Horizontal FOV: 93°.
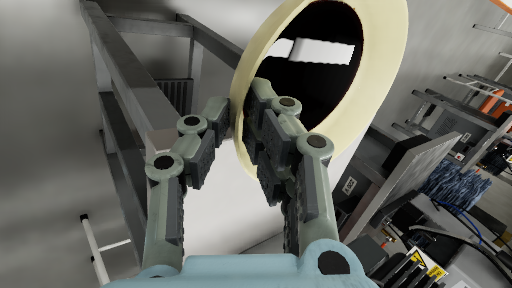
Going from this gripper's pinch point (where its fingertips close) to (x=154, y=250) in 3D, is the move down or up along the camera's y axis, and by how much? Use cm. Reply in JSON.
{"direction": "down", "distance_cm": 4.8}

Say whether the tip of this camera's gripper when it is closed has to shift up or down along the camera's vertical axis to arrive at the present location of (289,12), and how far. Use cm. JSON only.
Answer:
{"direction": "up", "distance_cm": 4.5}

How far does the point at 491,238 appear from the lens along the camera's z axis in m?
4.791

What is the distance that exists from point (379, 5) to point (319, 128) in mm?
106

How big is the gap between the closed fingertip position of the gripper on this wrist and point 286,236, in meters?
0.073

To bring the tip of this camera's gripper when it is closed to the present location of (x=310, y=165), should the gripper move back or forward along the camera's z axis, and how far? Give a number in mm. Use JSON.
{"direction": "back", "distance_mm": 58}

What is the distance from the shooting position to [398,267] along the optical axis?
39.8 centimetres

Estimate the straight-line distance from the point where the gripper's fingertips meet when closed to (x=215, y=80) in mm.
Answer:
990

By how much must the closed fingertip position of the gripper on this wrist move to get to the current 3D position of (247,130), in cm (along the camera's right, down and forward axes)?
(0.6, 0.8, 0.3)

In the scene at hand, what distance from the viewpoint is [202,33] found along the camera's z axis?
0.707 meters

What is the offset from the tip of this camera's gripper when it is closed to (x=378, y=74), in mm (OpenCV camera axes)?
(113, -42, 60)

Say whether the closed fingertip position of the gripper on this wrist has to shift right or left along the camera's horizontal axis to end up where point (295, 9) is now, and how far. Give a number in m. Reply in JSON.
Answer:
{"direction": "right", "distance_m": 0.029}

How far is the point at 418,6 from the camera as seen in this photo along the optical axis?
1642 mm

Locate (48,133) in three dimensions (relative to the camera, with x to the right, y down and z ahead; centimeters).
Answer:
(-70.5, -3.6, 83.2)

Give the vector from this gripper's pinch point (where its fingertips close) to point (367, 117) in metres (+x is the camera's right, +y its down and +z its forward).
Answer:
(0.111, -0.008, 0.076)

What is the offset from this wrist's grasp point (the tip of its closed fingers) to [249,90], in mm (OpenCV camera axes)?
(7, -13, -12)

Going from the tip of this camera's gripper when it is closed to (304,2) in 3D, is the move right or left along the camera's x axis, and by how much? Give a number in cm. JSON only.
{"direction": "right", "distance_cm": 3.3}

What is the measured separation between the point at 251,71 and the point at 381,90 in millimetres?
143

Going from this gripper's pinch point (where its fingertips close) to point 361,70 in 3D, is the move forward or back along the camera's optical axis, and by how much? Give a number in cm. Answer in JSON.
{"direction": "forward", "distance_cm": 6.4}

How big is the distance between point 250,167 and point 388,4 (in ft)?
0.450
